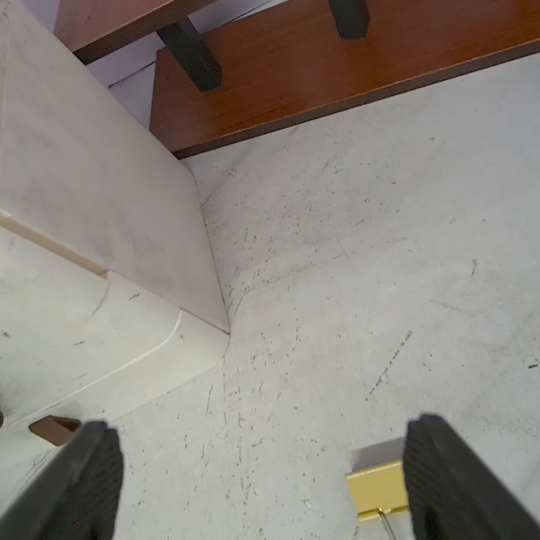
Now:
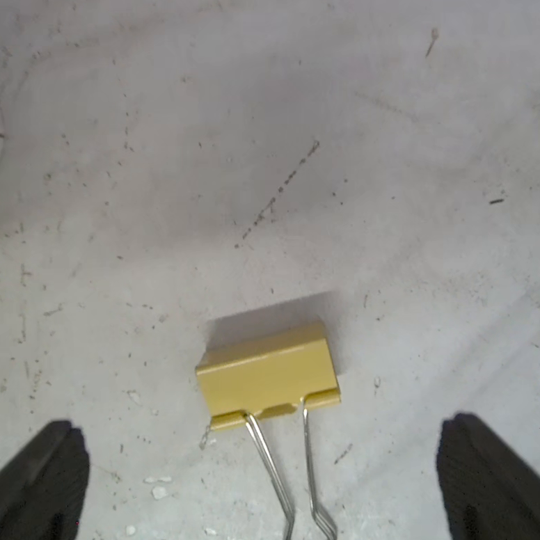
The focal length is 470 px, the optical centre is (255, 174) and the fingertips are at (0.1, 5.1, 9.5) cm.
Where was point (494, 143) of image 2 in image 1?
[524, 328]
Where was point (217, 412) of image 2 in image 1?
[361, 511]
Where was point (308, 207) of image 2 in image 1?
[409, 373]
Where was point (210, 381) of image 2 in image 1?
[354, 486]
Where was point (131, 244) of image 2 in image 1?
[302, 399]
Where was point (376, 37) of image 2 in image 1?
[439, 266]
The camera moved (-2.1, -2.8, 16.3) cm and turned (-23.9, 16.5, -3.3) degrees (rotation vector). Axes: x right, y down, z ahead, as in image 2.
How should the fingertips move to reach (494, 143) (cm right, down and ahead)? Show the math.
In image 1: (524, 328)
Lens distortion: small
Corrected for the turn = (524, 328) rotated by (23.9, -16.5, 3.3) degrees = (354, 130)
Disparity in x = 354 − 494 = -140 px
Pixels from centre = 354 − 255 = 99 px
Depth = (focal length × move right − pixels from centre × move ahead) ÷ disparity = (470 × (-2.1) − 99 × 16.3) ÷ (-140) = (-987 − 1613.7) ÷ (-140) = -2600.7 ÷ (-140) = 18.6 cm
Right of the camera = (x − centre x) × depth ÷ focal length = (494 − 255) × 18.6 ÷ 470 = 9.5 cm
Down from the camera = (y − centre y) × depth ÷ focal length = (143 − 174) × 18.6 ÷ 470 = -1.2 cm
From the fingertips = (right, down, depth) − fingertips = (9.5, -1.2, 18.6) − (0.1, 5.1, 9.5) = (9.4, -6.3, 9.1) cm
Between the fingers? no
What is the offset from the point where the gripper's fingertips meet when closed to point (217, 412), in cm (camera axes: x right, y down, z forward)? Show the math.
In image 1: (361, 511)
Lens distortion: small, but non-square pixels can throw off triangulation
Depth by eye ≈ 18.2 cm
Right of the camera ≈ -1.5 cm
Down from the camera ≈ 8.6 cm
From the fingertips = (right, down, depth) − fingertips = (-1.5, 8.6, 18.2) − (0.1, 5.1, 9.5) = (-1.6, 3.5, 8.7) cm
Between the fingers? no
